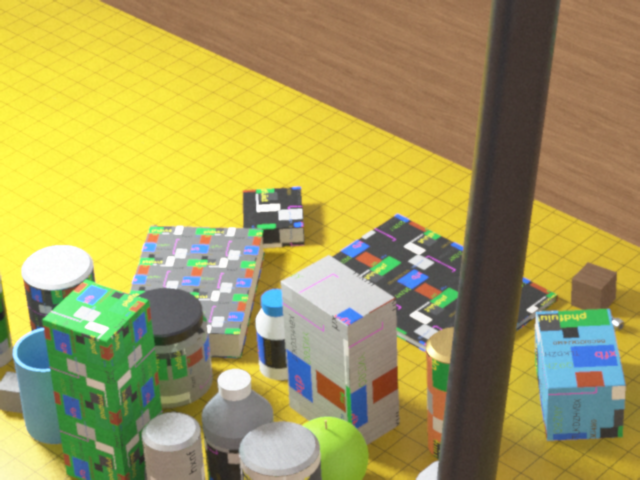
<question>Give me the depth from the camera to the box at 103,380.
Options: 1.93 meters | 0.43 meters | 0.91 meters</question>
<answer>1.93 meters</answer>
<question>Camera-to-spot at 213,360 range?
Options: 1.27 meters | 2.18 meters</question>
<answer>2.18 meters</answer>
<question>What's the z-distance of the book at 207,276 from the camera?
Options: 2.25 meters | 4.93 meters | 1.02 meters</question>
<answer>2.25 meters</answer>
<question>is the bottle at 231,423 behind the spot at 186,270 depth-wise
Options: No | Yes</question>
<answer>No</answer>
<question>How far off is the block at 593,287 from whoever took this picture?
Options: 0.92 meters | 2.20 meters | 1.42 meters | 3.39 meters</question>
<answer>2.20 meters</answer>
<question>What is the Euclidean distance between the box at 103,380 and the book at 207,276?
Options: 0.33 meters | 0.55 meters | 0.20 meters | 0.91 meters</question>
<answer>0.33 meters</answer>
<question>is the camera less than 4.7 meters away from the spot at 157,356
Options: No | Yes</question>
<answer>Yes</answer>
